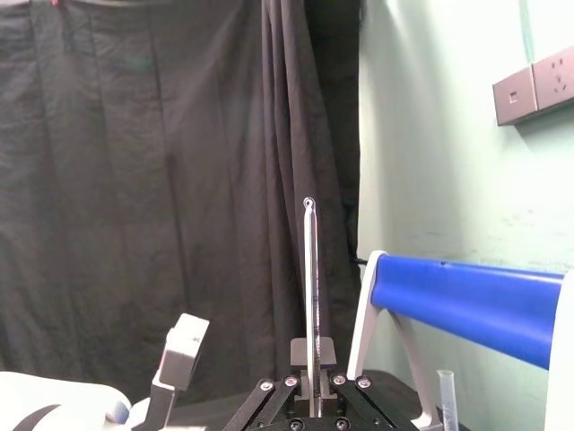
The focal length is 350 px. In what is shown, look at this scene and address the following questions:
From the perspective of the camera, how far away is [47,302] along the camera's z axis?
1.138m

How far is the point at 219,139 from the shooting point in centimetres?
116.6

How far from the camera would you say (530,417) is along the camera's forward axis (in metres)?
0.708

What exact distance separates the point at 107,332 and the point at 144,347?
5.17 inches

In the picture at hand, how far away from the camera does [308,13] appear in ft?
3.782

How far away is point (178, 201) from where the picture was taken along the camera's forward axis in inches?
45.60

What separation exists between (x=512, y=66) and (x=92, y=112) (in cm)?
118.7

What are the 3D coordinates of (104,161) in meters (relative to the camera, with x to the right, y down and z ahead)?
(-0.611, -0.197, 1.153)

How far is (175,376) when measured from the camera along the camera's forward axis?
0.261 m

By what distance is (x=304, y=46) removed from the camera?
94.1cm

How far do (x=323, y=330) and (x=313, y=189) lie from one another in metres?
0.351

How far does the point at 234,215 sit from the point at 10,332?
81.7 centimetres

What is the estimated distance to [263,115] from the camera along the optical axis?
3.841 ft

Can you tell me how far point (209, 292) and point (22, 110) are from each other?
0.858 metres

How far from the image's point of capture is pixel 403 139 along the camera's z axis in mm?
1067

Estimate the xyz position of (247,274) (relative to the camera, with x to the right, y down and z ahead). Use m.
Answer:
(-0.138, 0.173, 1.150)

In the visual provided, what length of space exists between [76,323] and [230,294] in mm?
510

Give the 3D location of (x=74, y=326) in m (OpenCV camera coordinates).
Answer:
(-0.702, 0.342, 1.139)
